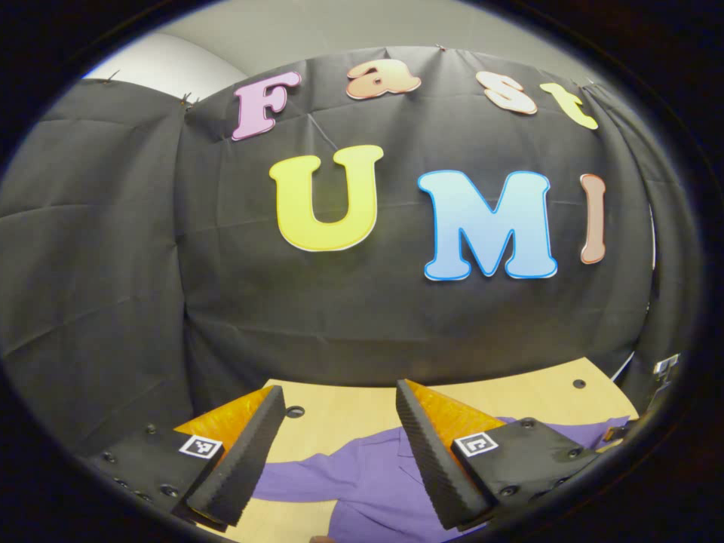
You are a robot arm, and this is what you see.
The depth of the surface at (186, 234) is 84.7 cm.
The distance from the surface at (252, 127) to the surface at (186, 234) is 60.8 cm.
The estimated distance from the surface at (336, 376) to the surface at (499, 157) is 95.6 cm.
